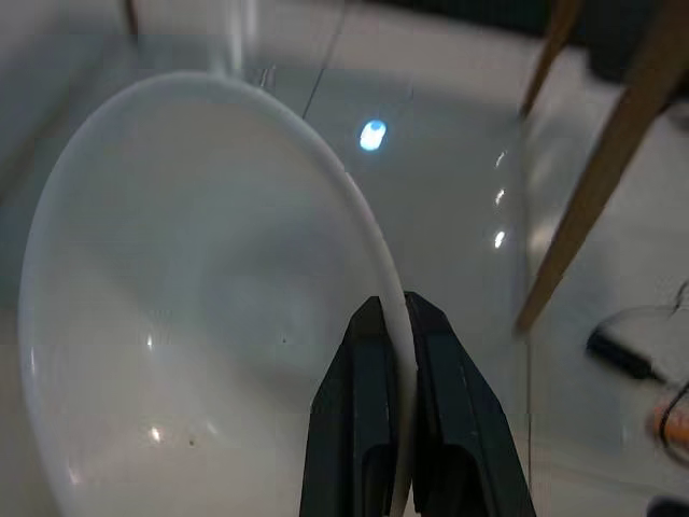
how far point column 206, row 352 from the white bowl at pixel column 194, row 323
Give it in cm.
1 centimetre
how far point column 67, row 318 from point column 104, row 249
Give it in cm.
3 centimetres
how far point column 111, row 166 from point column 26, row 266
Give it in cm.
5 centimetres
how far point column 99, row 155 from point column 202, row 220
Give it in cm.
3 centimetres
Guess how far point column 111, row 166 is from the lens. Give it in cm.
13 centimetres
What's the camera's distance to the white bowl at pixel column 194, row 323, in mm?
144 millimetres
